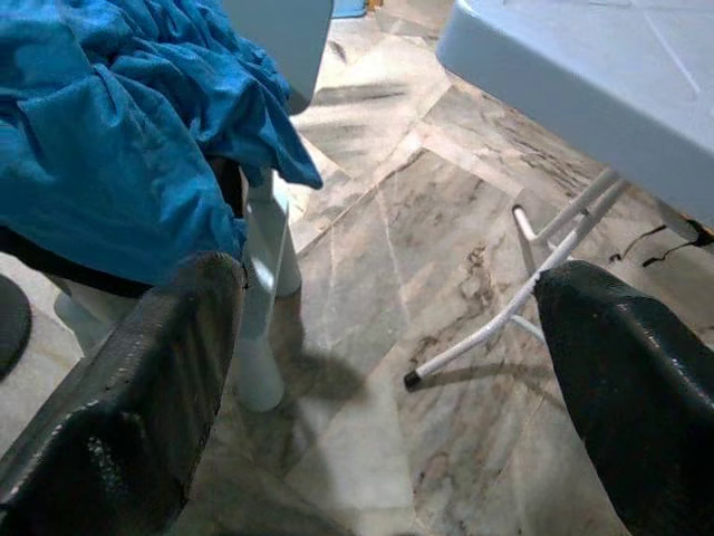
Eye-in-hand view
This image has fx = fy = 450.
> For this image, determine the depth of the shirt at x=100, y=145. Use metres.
I'd say 0.285 metres.
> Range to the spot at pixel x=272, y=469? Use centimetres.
79.4 centimetres.
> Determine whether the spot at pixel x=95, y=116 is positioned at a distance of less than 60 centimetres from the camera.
yes
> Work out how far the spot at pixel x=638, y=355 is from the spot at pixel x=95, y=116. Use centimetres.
Around 31.1 centimetres.
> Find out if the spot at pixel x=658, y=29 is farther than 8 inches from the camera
yes
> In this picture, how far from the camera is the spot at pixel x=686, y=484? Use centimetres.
Approximately 6.1 centimetres.
